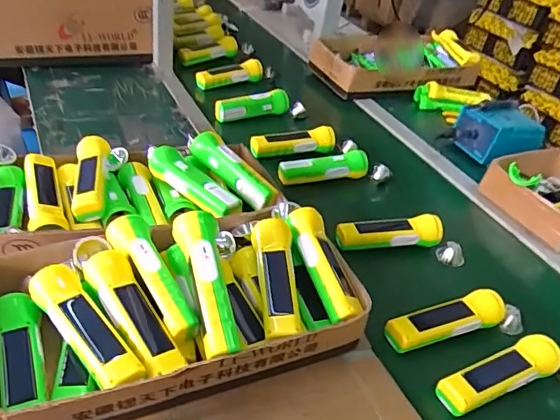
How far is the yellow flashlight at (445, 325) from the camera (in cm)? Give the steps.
Endpoints: (387, 341), (504, 302)
Physical span ≈ 16.3 cm
Span in the image = √((504 - 387)² + (341 - 302)²) = 123 px
Focal length ≈ 500 px
Distance from the camera = focal length · physical span / span in the image = 500 · 16.3 / 123 = 66.3 cm
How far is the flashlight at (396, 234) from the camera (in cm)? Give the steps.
Endpoints: (335, 234), (443, 230)
Physical span ≈ 17.3 cm
Span in the image = √((443 - 335)² + (234 - 230)²) = 108 px
Distance from the camera = focal length · physical span / span in the image = 500 · 17.3 / 108 = 80.1 cm
